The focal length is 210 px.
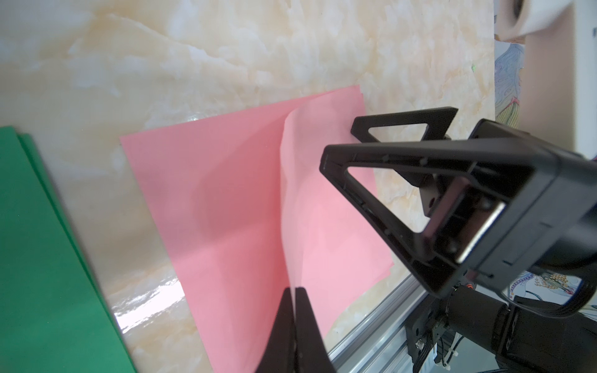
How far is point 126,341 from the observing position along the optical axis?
0.119 meters

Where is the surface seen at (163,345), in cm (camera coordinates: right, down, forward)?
(-8.2, 9.5, 12.9)

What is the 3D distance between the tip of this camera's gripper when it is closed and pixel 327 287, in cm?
11.7

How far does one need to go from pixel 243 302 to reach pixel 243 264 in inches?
1.06

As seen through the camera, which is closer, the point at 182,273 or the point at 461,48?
the point at 182,273

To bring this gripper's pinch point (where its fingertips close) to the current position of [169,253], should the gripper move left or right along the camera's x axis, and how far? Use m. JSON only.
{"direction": "left", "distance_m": 0.077}

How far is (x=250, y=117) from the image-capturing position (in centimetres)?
14.7

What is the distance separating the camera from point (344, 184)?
10.6 cm

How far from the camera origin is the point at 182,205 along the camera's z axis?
12.8 cm

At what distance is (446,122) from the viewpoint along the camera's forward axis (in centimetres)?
16.3

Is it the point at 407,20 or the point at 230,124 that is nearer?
the point at 230,124

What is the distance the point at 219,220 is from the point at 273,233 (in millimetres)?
43

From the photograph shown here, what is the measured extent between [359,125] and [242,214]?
0.395ft

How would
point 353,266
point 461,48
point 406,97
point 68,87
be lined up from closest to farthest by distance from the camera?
point 68,87
point 353,266
point 406,97
point 461,48

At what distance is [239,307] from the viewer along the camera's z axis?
0.501 feet

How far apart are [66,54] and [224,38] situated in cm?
7.8

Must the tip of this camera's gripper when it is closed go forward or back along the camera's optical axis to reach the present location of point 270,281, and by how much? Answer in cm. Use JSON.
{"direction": "forward", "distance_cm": 6.9}

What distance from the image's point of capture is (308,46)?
0.167 metres

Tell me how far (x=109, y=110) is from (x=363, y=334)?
11.37 inches

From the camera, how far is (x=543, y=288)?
0.469 meters

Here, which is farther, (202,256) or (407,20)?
(407,20)

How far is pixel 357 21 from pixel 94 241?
248mm

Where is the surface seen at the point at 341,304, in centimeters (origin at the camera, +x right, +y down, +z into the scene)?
(4.7, 11.6, 21.1)

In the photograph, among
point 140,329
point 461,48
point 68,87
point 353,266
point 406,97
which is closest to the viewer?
point 68,87

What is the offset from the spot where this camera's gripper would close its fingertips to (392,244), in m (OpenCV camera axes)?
(0.045, -0.023, 0.003)

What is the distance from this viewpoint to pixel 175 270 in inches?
5.08

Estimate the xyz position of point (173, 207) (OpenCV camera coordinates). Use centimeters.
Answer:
(-7.4, 1.5, 12.6)
